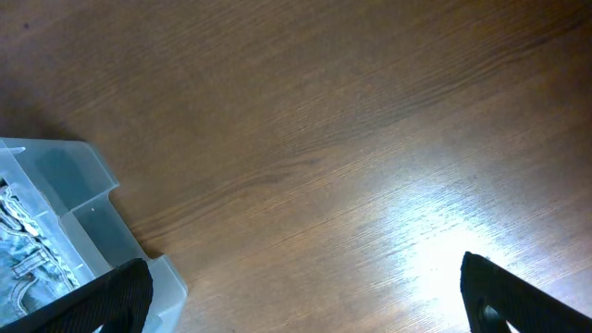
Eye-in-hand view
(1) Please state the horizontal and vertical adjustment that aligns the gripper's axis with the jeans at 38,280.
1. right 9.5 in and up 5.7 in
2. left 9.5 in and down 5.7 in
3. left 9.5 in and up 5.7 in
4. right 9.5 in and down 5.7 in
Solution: 2. left 9.5 in and down 5.7 in
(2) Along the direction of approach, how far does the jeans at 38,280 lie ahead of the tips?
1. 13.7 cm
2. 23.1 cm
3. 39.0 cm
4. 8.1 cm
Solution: 1. 13.7 cm
